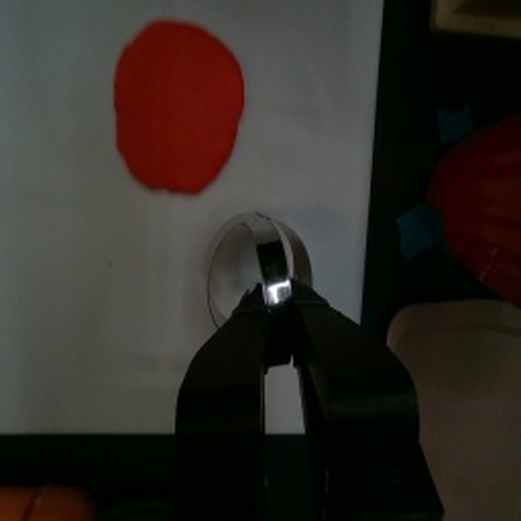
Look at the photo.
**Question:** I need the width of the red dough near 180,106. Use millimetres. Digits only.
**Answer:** 80

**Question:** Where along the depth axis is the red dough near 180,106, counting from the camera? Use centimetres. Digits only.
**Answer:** 19.9

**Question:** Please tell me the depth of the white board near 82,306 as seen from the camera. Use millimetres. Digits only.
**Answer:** 210

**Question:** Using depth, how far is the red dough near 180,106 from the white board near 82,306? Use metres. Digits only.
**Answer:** 0.118

